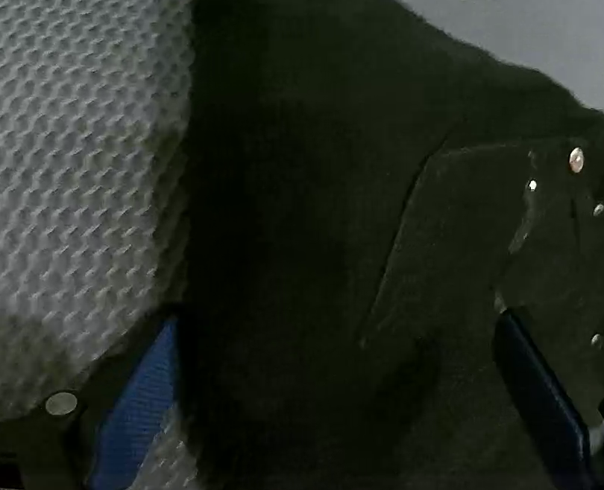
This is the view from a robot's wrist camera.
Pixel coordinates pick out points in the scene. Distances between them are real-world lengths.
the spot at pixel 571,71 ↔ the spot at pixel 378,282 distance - 31.5 cm
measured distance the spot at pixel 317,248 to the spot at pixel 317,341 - 2.3 cm
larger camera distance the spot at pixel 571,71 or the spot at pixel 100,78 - The spot at pixel 571,71
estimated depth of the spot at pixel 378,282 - 11.7 cm
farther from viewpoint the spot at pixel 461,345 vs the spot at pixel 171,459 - The spot at pixel 461,345
